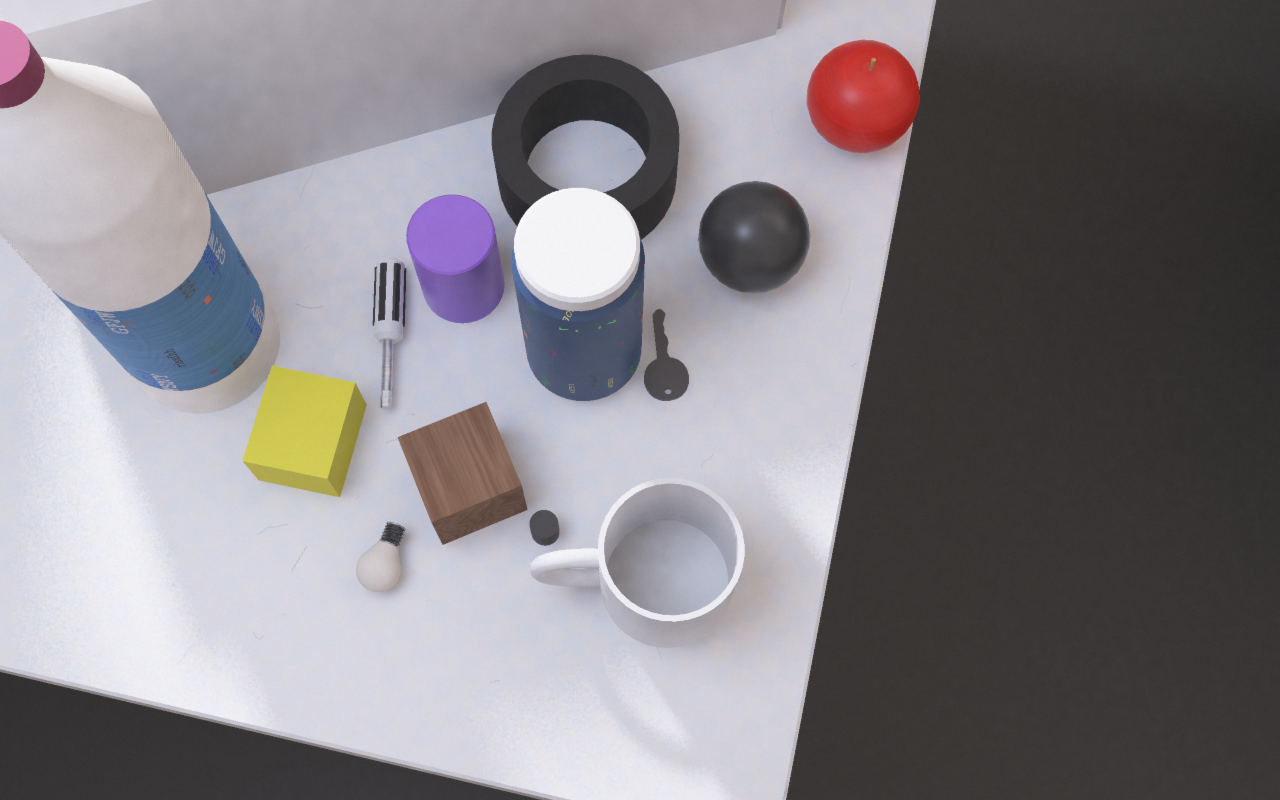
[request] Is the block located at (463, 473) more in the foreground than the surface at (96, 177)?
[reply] No
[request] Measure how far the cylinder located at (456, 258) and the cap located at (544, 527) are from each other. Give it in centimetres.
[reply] 15.6 cm
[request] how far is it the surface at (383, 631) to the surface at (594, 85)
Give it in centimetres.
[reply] 34.2 cm
